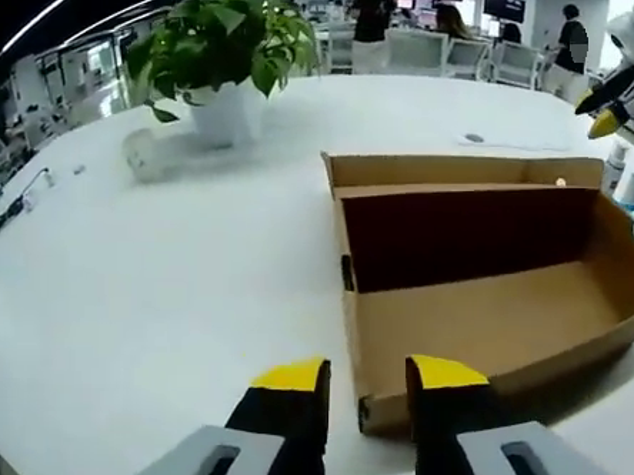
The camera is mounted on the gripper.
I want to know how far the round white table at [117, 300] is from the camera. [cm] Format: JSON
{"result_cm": 28}
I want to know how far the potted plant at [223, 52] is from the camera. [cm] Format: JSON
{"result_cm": 38}
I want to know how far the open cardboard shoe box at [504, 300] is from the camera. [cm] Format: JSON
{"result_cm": 24}
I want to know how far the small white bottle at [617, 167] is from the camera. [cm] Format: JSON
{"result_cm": 26}
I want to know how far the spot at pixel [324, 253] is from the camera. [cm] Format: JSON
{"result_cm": 31}
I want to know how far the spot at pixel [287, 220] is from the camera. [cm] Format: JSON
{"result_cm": 36}
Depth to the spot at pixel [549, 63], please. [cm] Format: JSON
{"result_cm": 229}
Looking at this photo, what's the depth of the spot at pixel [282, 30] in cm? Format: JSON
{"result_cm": 44}
